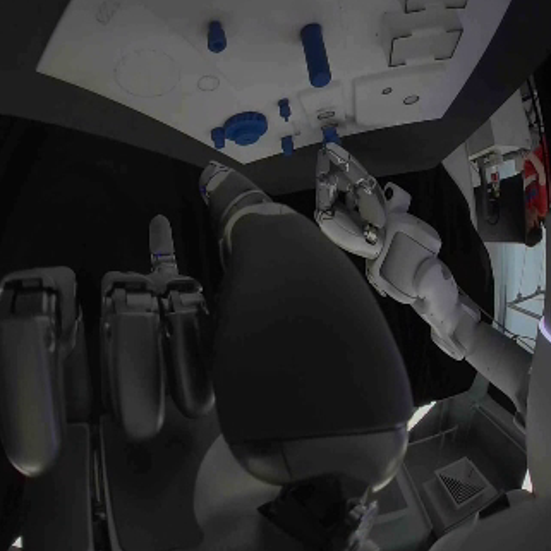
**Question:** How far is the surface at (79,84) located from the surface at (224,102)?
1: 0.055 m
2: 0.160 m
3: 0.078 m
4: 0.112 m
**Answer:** 2: 0.160 m

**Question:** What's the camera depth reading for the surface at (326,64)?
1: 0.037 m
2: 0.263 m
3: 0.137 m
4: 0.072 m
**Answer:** 3: 0.137 m

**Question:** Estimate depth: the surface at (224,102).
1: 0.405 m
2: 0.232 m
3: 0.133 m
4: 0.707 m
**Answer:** 2: 0.232 m

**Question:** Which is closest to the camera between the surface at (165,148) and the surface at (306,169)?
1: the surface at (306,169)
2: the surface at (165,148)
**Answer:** 2: the surface at (165,148)

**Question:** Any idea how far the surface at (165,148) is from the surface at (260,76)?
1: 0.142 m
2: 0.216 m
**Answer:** 2: 0.216 m

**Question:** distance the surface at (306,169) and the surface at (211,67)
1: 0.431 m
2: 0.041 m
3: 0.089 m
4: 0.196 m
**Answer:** 1: 0.431 m

